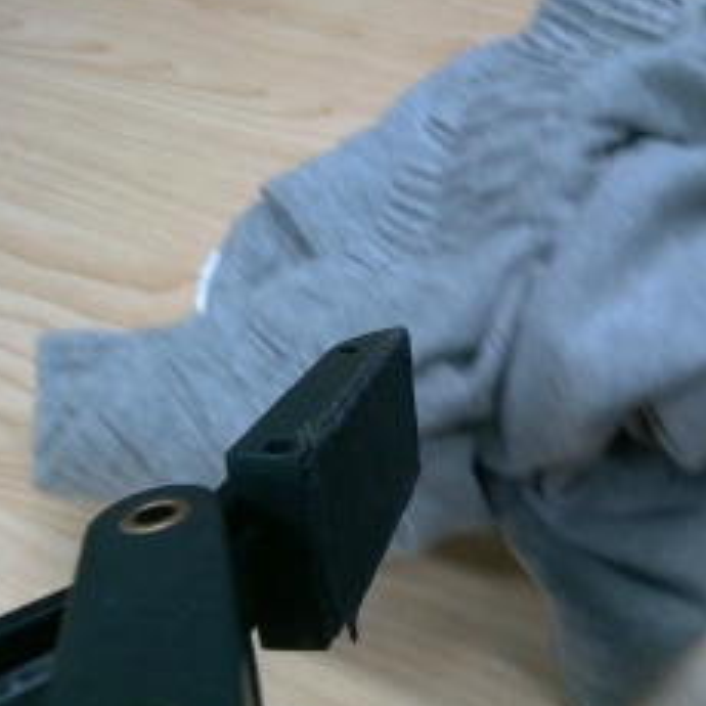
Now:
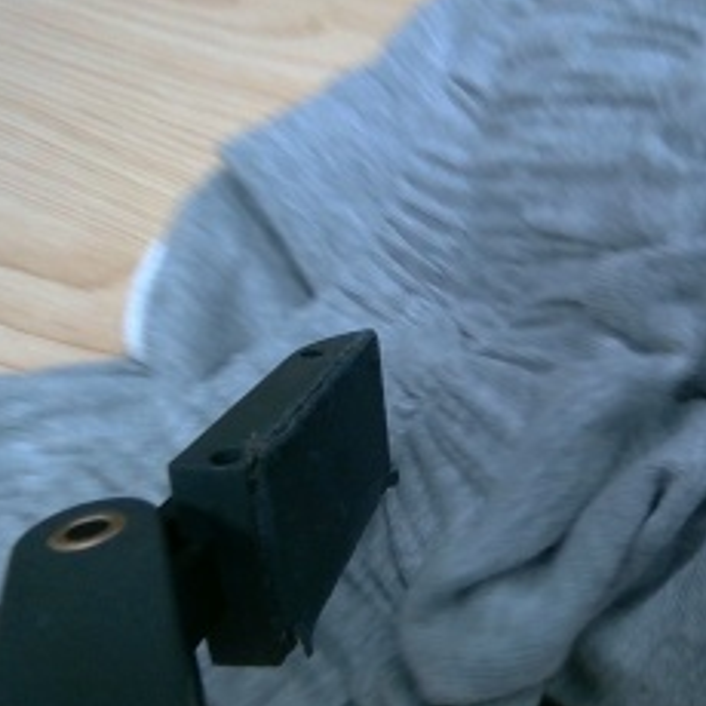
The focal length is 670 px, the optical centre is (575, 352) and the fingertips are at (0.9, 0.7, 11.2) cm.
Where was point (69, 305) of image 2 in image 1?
[139, 303]
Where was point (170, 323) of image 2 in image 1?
[225, 300]
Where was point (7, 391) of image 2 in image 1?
[112, 337]
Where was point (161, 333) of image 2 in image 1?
[218, 306]
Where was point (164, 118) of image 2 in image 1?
[211, 176]
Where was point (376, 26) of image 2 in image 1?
[373, 110]
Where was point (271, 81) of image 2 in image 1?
[293, 149]
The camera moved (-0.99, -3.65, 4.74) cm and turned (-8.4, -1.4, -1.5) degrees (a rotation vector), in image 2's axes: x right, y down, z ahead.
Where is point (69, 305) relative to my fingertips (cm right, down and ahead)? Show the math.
Same point in image 1: (139, 303)
Lens distortion: small
Without the rotation = (139, 303) rotated by (8.4, 1.4, 1.5) degrees = (155, 193)
Disparity in y = 193 - 305 = -112 px
Pixels from centre = 193 - 352 = -159 px
Depth = (focal length * move down - pixels from centre * move ahead) / disparity = (670 * (-3.65) - (-159) * 4.74) / (-112) = (-2445.5 - (-753.66)) / (-112) = -1691.84 / (-112) = 15.1 cm
Right of the camera = (x - centre x) * depth / focal length = (69 - 575) * 15.1 / 670 = -11.4 cm
Down from the camera = (y - centre y) * depth / focal length = (305 - 352) * 15.1 / 670 = -1.1 cm
Offset = (right, down, depth) - fingertips = (-11.4, -1.1, 15.1) - (0.9, 0.7, 11.2) = (-12.3, -1.8, 3.9) cm
Between the fingers? no
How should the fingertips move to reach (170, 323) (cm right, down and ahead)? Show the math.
Same point in image 1: (225, 300)
Lens distortion: small
Without the rotation = (225, 300) rotated by (8.4, 1.4, 1.5) degrees = (241, 191)
Disparity in y = 191 - 323 = -132 px
Pixels from centre = 191 - 352 = -161 px
Depth = (focal length * move down - pixels from centre * move ahead) / disparity = (670 * (-3.65) - (-161) * 4.74) / (-132) = (-2445.5 - (-763.14)) / (-132) = -1682.36 / (-132) = 12.7 cm
Right of the camera = (x - centre x) * depth / focal length = (170 - 575) * 12.7 / 670 = -7.7 cm
Down from the camera = (y - centre y) * depth / focal length = (323 - 352) * 12.7 / 670 = -0.5 cm
Offset = (right, down, depth) - fingertips = (-7.7, -0.5, 12.7) - (0.9, 0.7, 11.2) = (-8.6, -1.2, 1.5) cm
Between the fingers? no
